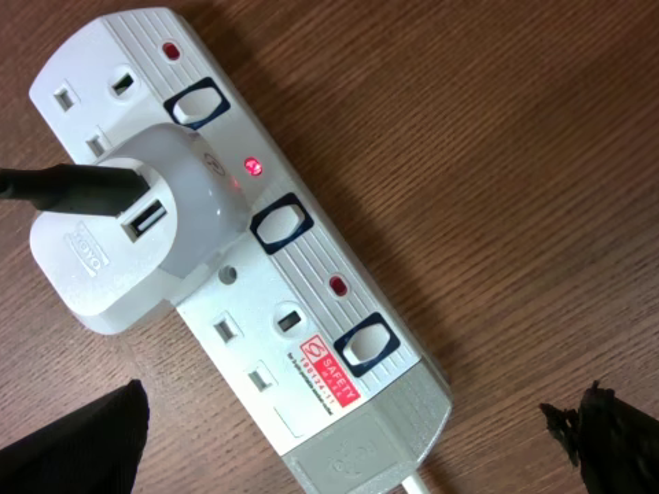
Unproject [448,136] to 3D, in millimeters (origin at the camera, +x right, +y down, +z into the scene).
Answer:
(47, -44, 172)

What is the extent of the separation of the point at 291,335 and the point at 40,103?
0.136 meters

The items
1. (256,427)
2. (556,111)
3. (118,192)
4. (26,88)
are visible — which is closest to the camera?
(118,192)

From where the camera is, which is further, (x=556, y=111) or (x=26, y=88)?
(x=26, y=88)

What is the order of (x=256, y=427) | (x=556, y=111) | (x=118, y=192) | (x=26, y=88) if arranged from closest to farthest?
1. (x=118, y=192)
2. (x=556, y=111)
3. (x=256, y=427)
4. (x=26, y=88)

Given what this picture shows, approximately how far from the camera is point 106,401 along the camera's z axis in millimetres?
85

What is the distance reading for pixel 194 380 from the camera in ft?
0.664

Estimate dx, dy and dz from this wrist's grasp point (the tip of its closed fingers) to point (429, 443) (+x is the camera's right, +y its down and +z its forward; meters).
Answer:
(0.029, 0.037, 0.065)

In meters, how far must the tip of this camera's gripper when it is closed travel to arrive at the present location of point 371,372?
0.067

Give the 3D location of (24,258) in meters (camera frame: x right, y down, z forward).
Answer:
(-0.145, 0.006, 0.222)

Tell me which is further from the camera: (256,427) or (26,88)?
(26,88)

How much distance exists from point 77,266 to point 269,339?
6.7cm

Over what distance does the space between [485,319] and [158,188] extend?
0.416 ft

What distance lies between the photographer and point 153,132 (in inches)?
5.52

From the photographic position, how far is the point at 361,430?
0.160m

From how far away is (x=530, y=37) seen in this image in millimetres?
162

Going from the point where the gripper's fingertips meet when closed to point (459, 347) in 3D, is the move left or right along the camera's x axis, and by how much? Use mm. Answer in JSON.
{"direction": "right", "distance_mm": 45}

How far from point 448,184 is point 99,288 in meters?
0.128

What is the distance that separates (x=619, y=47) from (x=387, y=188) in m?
0.100

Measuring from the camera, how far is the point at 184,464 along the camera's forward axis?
0.206m

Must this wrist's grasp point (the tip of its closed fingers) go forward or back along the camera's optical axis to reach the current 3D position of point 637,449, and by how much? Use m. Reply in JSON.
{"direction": "back", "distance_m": 0.024}

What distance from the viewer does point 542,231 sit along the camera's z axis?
0.166 metres

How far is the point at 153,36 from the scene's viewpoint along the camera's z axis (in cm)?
17.2

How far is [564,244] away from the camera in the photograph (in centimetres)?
16.4

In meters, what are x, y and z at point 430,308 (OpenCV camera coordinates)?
(0.041, 0.025, 0.177)

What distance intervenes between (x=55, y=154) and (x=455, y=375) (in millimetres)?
206
